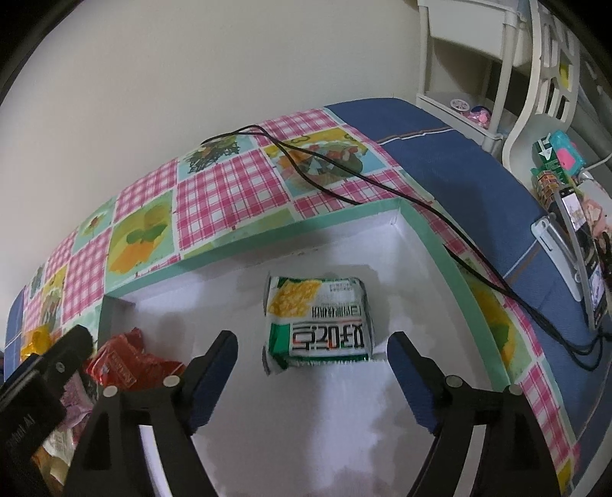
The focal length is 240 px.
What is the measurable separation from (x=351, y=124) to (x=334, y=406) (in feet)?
1.147

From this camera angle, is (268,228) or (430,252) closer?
(430,252)

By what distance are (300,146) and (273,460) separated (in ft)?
1.050

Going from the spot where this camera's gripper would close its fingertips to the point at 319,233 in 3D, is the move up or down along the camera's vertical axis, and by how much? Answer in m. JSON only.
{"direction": "up", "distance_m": 0.065}

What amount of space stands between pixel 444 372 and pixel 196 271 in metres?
0.202

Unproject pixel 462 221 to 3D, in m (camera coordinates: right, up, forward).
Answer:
(0.150, 0.048, 0.194)

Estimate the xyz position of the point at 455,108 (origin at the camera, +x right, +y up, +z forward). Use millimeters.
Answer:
(348, 385, 382)

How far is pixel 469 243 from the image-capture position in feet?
0.579

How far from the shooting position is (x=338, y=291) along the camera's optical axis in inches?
5.60

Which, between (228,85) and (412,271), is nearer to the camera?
(412,271)

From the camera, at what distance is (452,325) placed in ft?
0.469

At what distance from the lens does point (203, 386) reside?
0.230 feet

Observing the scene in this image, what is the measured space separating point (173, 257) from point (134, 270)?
0.057 meters

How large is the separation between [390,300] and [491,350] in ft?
0.272

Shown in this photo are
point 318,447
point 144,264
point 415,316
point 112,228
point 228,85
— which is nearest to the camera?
point 318,447

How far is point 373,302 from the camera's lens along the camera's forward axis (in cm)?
16.3

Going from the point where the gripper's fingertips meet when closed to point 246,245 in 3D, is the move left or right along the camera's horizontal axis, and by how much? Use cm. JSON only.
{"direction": "left", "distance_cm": 5.0}

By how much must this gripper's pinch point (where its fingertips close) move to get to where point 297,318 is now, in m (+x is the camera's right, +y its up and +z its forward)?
(-0.008, 0.008, 0.006)

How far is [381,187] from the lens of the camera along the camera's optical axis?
0.692 feet

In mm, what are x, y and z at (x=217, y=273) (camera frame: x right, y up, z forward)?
(-77, -4, 184)

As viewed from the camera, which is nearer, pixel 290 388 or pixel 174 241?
pixel 290 388

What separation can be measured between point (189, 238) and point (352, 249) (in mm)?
160

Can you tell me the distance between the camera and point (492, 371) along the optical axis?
0.354ft

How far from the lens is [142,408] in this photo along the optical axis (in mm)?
52

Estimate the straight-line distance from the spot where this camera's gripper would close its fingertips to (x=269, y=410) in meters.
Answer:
0.063

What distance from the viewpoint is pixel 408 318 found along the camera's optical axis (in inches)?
6.03

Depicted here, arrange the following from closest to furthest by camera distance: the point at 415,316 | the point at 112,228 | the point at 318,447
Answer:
the point at 318,447 → the point at 415,316 → the point at 112,228
